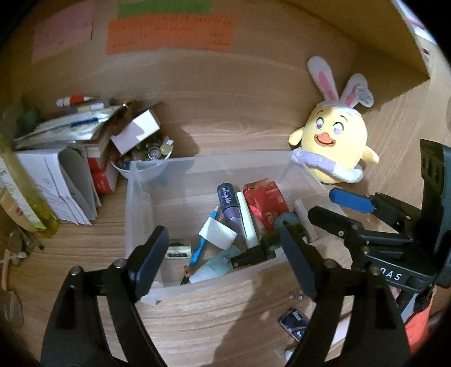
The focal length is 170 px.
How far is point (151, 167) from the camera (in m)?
0.213
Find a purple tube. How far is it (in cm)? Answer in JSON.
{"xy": [230, 209], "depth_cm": 23.8}
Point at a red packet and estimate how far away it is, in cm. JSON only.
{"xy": [266, 205], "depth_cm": 25.5}
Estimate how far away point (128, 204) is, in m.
0.155
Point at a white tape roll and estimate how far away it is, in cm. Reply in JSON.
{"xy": [218, 234], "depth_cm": 18.9}
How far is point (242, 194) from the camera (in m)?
0.269
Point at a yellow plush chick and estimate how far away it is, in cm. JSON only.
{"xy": [335, 144], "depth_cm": 28.0}
